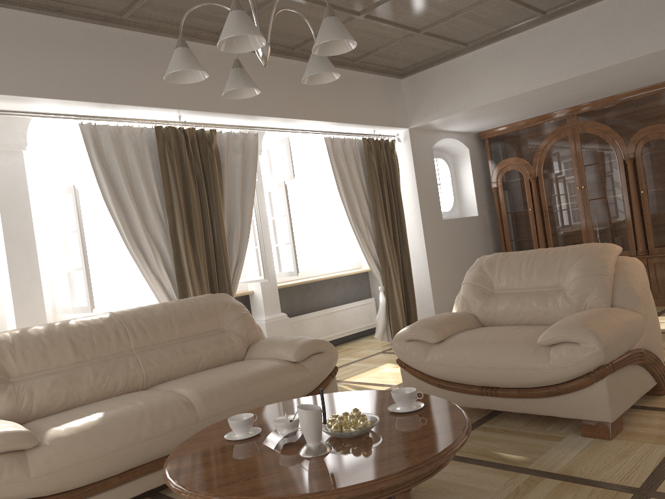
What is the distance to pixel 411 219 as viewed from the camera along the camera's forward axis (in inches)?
257

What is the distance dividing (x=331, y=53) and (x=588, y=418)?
6.89 ft

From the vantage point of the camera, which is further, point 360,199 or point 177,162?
point 360,199

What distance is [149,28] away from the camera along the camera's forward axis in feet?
13.8

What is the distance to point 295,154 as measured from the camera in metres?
6.55

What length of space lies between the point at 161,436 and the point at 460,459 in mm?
1429

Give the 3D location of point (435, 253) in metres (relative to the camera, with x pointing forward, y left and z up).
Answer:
(6.55, -1.17, -0.04)

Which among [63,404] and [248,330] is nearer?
[63,404]

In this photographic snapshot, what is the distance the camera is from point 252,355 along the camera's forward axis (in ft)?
12.2

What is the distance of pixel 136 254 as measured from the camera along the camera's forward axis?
13.8ft

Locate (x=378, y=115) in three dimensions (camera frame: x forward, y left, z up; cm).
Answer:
(608, -49, 141)

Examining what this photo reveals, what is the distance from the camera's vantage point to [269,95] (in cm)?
503

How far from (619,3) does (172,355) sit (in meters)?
4.51

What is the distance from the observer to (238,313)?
384cm

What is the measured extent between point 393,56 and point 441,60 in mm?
589

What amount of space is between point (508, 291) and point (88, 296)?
288cm

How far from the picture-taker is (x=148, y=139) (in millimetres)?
4374

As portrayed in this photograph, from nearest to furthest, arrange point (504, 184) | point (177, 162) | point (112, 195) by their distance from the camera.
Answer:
point (112, 195)
point (177, 162)
point (504, 184)

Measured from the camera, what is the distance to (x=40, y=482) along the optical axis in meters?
2.34

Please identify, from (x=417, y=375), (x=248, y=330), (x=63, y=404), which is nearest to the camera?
(x=63, y=404)

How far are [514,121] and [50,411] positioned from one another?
593 centimetres

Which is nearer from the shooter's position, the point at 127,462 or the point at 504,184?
the point at 127,462

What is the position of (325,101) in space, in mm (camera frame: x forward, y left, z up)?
(5520, 72, 1416)
